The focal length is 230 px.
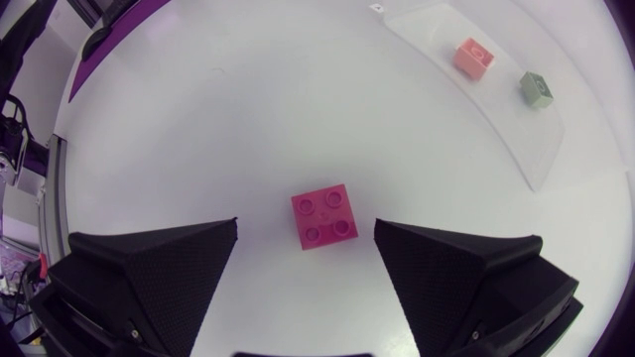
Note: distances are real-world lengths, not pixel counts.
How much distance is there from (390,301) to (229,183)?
137 mm

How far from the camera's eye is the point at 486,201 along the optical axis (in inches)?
5.00

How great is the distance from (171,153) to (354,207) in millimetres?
159

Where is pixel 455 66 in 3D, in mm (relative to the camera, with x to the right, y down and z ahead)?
(140, -95, 166)

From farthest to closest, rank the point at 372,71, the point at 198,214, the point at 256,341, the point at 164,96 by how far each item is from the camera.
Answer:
the point at 164,96 → the point at 372,71 → the point at 198,214 → the point at 256,341

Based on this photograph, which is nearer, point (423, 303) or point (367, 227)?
point (423, 303)

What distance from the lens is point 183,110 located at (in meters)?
0.19

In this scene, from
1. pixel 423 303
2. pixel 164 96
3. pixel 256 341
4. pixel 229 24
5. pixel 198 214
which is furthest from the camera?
pixel 229 24

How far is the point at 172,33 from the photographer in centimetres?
24.7

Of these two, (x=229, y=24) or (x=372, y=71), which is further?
(x=229, y=24)

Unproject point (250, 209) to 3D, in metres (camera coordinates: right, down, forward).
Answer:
(-0.039, 0.029, 0.148)

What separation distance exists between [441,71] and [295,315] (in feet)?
0.74

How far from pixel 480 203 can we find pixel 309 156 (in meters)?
0.13

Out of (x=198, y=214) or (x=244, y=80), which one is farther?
(x=244, y=80)

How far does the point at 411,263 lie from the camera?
0.233 feet

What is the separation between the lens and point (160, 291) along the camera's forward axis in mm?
45

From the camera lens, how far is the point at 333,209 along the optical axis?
0.12m

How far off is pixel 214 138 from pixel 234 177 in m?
0.04

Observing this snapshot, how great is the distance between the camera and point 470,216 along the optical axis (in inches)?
4.97

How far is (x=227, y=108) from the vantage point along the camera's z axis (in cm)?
17.8

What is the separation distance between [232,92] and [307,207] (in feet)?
0.41

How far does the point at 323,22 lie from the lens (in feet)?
0.66

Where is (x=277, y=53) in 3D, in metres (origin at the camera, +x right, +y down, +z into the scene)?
(-0.029, -0.108, 0.192)
